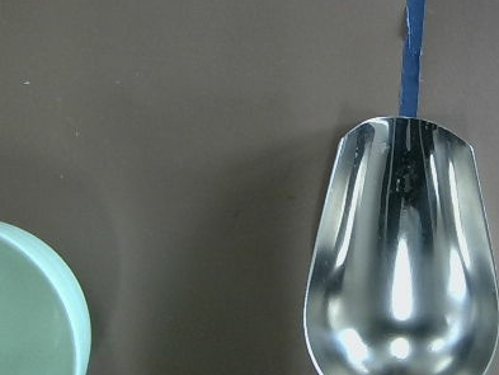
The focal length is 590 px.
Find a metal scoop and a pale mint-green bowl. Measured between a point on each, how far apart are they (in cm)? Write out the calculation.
Metal scoop: pixel (401, 304), depth ≈ 30.4 cm
Pale mint-green bowl: pixel (9, 317), depth ≈ 33.2 cm
Offset across the image ≈ 22.0 cm
Depth offset = 33.2 - 30.4 = 2.8 cm
Total distance = √(offset across the image² + depth offset²) = √(22.0² + 2.8²) = 22.2 cm
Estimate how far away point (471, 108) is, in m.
0.324
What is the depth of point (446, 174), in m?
0.311
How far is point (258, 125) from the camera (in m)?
0.328
